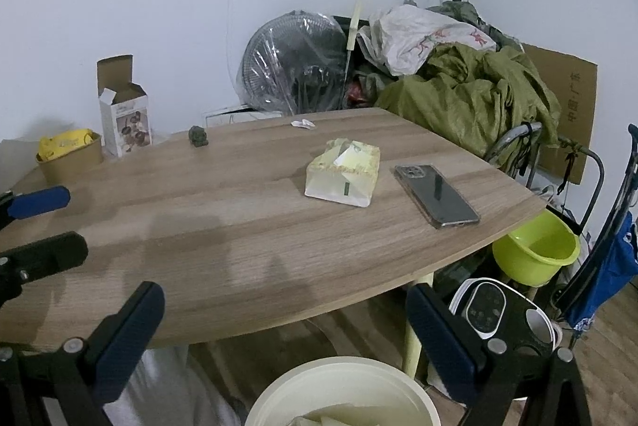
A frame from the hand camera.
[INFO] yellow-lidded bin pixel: not in the image
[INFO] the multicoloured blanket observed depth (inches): not in frame
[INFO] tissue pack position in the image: (343,178)
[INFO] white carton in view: yep
